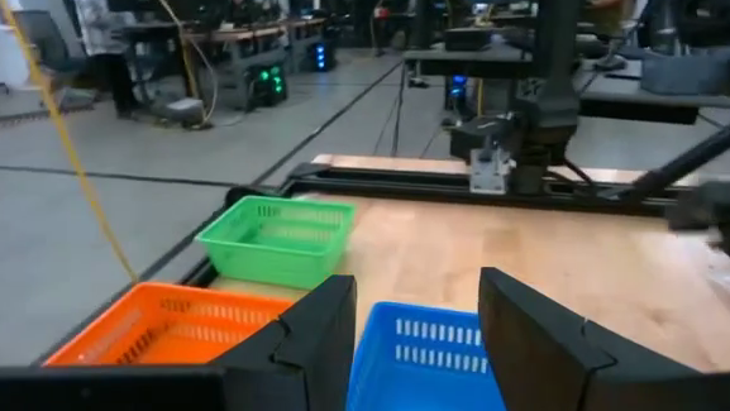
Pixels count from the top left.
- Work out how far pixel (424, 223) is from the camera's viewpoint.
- 56.3 cm
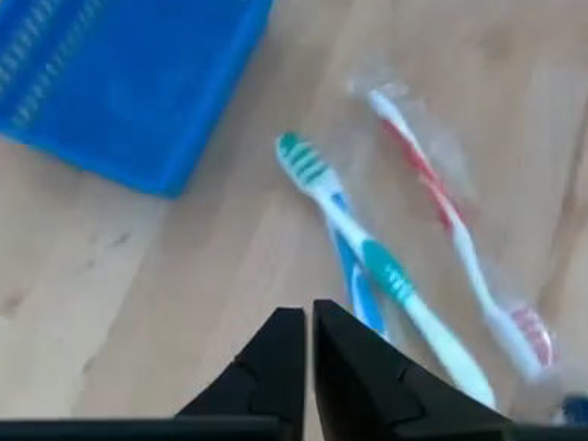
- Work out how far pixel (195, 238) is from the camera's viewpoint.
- 24.3 cm
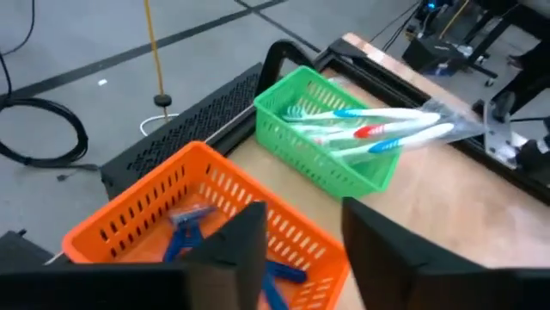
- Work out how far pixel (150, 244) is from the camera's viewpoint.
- 20.4 cm
